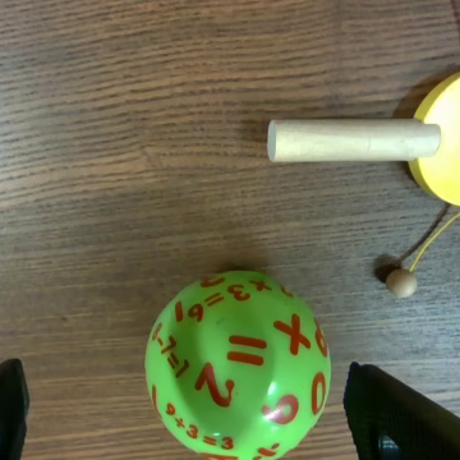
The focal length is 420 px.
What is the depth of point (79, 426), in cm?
20.2
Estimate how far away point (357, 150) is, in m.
0.145
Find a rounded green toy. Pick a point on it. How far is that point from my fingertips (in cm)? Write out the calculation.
Where the fingertips would meet: pixel (195, 381), depth ≈ 9.5 cm
Rounded green toy: pixel (239, 364), depth ≈ 12.0 cm
Forward = object depth − fingertip depth = 12.0 − 9.5 = 2.5 cm
Right of the fingertips ≈ 1.3 cm
Down from the fingertips ≈ 0.5 cm
Distance = √(forward² + right² + down²) = √(2.5² + 1.3² + 0.5²) = 2.9 cm
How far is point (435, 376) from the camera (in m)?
0.189
